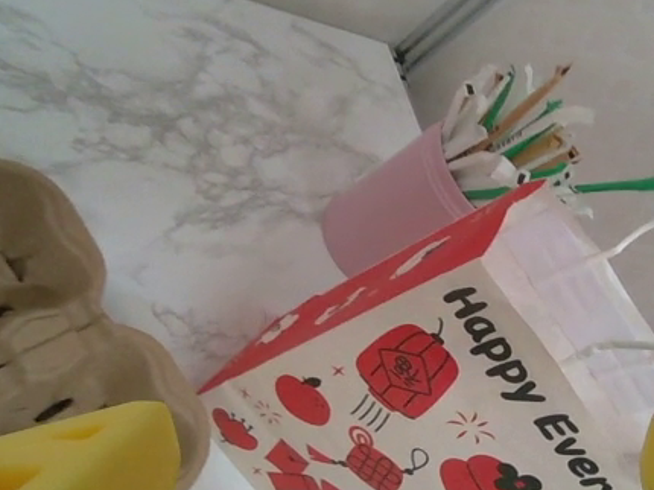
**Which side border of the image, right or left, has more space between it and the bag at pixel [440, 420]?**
Left.

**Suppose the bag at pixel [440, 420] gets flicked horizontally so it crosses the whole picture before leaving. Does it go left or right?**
Left.

